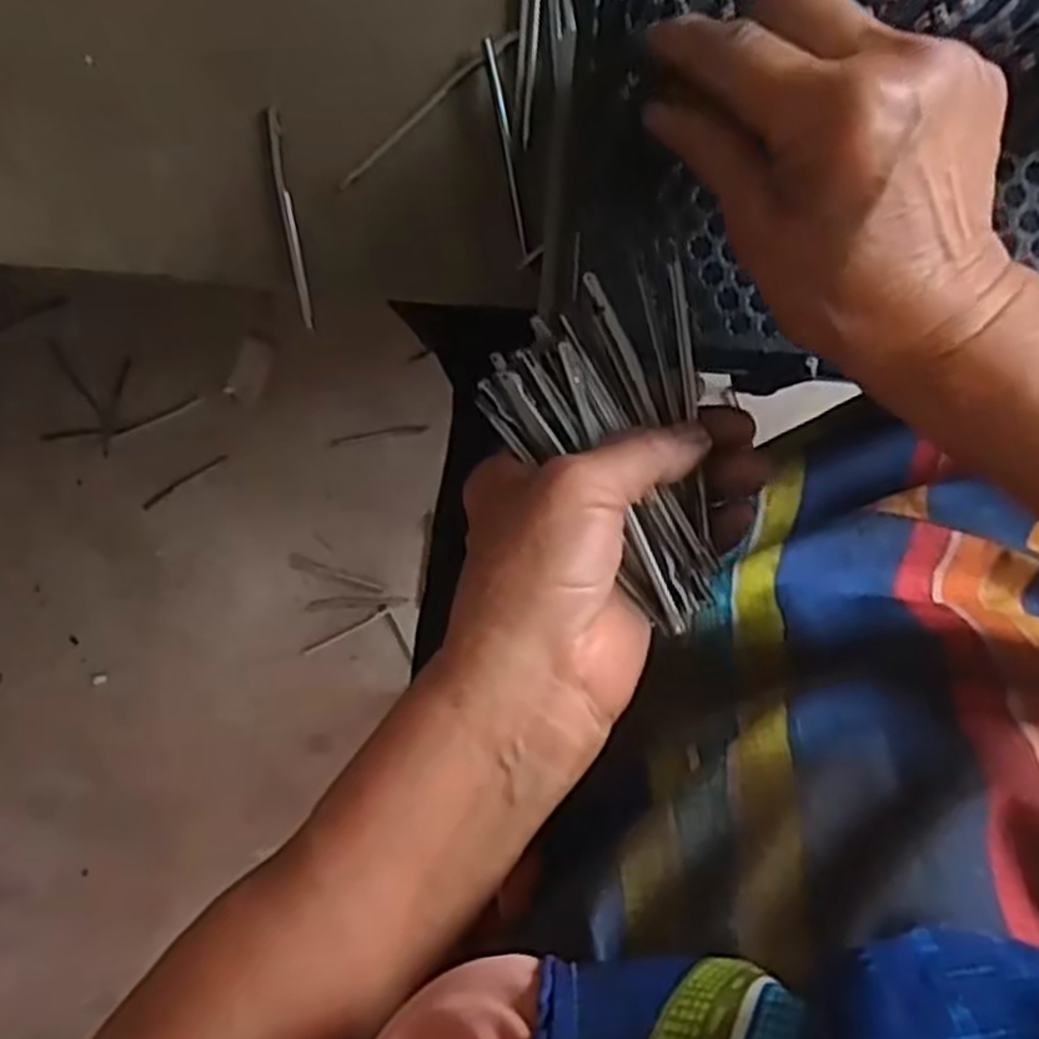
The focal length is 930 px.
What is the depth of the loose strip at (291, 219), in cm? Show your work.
Opposite edges: (268, 107), (308, 330)
True size ~ 10.8 cm
Size in the image = sqrt((308 - 268)**2 + (330 - 107)**2) = 227 px
Depth = focal length * true size / size in the image = 930 * 10.8 / 227 = 44.2 cm
